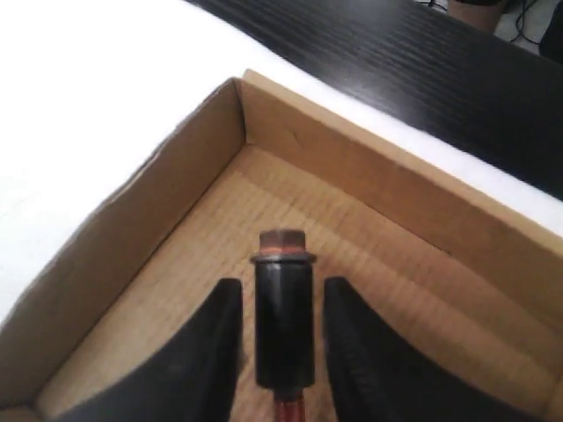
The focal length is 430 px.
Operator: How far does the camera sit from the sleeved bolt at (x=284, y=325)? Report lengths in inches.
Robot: approx. 4.2 inches
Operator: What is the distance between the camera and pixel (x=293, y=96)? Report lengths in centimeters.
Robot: approx. 15.8 centimeters
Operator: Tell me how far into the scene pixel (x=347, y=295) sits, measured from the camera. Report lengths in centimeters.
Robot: approx. 10.4 centimeters
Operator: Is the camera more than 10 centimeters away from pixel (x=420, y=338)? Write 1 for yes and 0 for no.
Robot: 1
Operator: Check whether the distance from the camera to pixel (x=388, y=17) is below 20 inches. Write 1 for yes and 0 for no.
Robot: 1
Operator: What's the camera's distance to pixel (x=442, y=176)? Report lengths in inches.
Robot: approx. 5.6 inches
